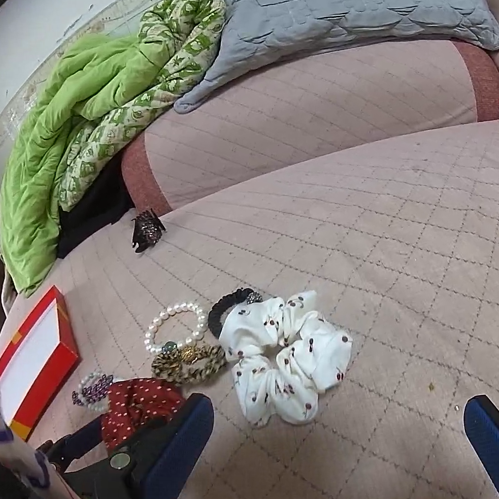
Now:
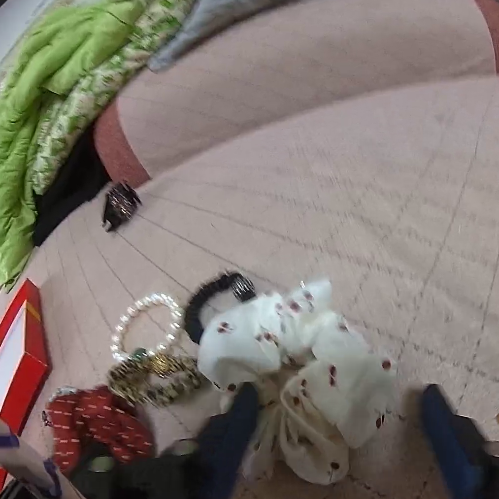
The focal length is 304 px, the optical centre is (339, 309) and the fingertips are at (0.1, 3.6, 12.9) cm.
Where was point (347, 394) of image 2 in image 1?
[319, 356]
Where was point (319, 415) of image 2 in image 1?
[300, 370]
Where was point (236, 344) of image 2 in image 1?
[249, 322]
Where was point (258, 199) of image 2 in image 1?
[267, 234]
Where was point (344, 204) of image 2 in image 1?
[332, 240]
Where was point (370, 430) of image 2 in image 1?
[333, 379]
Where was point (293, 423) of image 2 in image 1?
[282, 379]
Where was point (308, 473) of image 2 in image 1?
[289, 415]
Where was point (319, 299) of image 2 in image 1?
[307, 300]
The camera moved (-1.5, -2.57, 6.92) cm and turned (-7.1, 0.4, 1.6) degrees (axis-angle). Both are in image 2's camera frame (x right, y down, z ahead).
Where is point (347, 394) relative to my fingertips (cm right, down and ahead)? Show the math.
In image 1: (319, 356)
Lens distortion: small
With the camera's turn undone = (319, 356) rotated by (7.1, -0.4, -1.6) degrees = (318, 319)
Shift in y = 319 - 394 = -75 px
Pixels from centre = 319 - 309 = 10 px
Depth = (focal length · move down - pixels from centre · move ahead) / shift = (304 · (-2.57) - 10 · 6.92) / (-75) = (-781.28 - 69.2) / (-75) = -850.48 / (-75) = 11.3 cm
Right of the camera = (x - centre x) · depth / focal length = (347 - 339) · 11.3 / 304 = 0.3 cm
Down from the camera = (y - centre y) · depth / focal length = (394 - 309) · 11.3 / 304 = 3.2 cm
From the fingertips = (right, down, depth) - fingertips = (0.3, 3.2, 11.3) - (0.1, 3.6, 12.9) = (0.2, -0.4, -1.6) cm
Is that point where the fingertips would close? yes
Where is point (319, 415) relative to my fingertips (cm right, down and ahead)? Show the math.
In image 1: (300, 370)
Lens distortion: small
With the camera's turn undone = (300, 370) rotated by (7.1, -0.4, -1.6) degrees = (300, 333)
Shift in y = 333 - 415 = -82 px
Pixels from centre = 333 - 309 = 24 px
Depth = (focal length · move down - pixels from centre · move ahead) / shift = (304 · (-2.57) - 24 · 6.92) / (-82) = (-781.28 - 166.08) / (-82) = -947.36 / (-82) = 11.6 cm
Right of the camera ≈ -0.8 cm
Down from the camera ≈ 4.2 cm
From the fingertips = (right, down, depth) - fingertips = (-0.8, 4.2, 11.6) - (0.1, 3.6, 12.9) = (-0.9, 0.6, -1.3) cm
Is that point where the fingertips would close? yes
